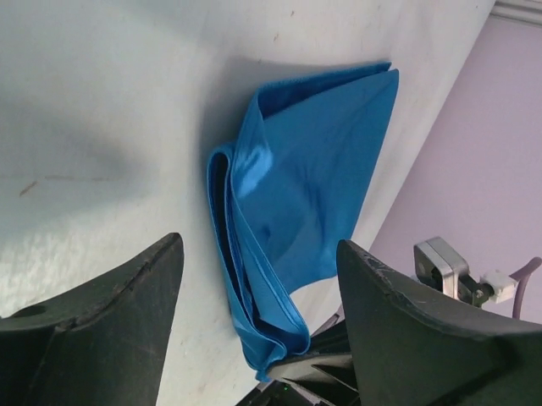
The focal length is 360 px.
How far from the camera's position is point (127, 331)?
0.283 feet

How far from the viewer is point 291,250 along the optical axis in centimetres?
33.1

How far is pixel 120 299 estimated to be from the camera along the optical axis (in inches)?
3.31

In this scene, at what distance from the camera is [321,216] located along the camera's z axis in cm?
36.3

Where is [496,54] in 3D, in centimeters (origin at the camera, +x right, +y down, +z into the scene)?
(43.0, -28.4, 69.9)

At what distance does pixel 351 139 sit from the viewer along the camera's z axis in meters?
0.33

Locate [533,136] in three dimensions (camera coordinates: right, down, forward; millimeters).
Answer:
(486, -123, 679)

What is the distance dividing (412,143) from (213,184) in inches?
20.60

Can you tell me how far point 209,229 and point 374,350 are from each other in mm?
131

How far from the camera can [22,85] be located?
0.316 feet

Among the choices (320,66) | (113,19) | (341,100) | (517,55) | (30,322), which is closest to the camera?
(30,322)

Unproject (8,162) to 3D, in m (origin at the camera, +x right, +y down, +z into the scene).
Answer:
(-0.076, -0.012, 0.102)

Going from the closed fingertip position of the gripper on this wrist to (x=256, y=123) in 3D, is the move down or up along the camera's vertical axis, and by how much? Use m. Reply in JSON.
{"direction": "up", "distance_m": 0.059}

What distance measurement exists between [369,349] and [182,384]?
0.23 metres

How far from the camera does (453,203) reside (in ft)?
2.45

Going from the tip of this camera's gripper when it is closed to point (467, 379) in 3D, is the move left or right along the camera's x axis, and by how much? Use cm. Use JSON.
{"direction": "right", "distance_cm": 3.5}

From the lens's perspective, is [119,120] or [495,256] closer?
[119,120]

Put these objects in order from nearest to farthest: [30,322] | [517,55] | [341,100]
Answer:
1. [30,322]
2. [341,100]
3. [517,55]

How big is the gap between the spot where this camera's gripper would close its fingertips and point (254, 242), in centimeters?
5.9

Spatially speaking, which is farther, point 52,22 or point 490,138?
point 490,138

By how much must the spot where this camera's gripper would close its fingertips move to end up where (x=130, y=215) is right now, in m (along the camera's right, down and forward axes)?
(-0.055, -0.013, 0.004)

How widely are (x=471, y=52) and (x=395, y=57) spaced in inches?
19.33

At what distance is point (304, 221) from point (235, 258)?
11.9 cm

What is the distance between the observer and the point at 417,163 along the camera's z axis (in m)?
0.78

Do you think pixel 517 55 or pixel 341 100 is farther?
pixel 517 55

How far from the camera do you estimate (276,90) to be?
0.20 metres

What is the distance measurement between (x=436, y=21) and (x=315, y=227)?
272 mm
